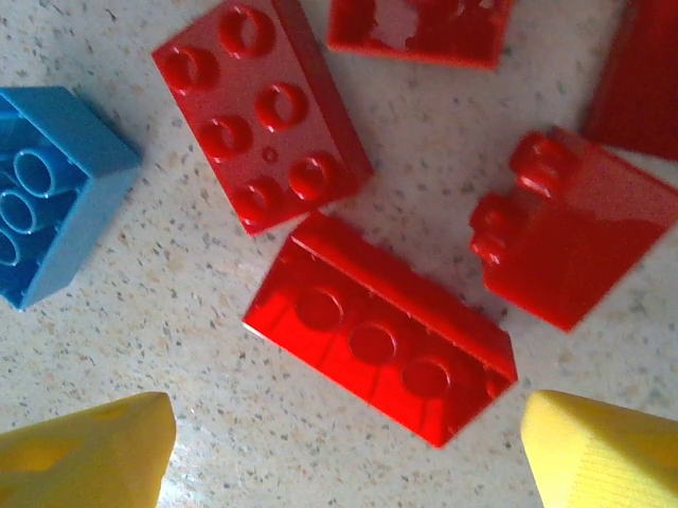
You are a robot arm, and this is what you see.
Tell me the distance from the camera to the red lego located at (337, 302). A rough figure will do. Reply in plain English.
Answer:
Somewhere near 10 centimeters.
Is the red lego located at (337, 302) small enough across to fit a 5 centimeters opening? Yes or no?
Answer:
yes
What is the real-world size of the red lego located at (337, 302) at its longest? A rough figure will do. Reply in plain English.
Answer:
I make the red lego located at (337, 302) about 6 centimeters.
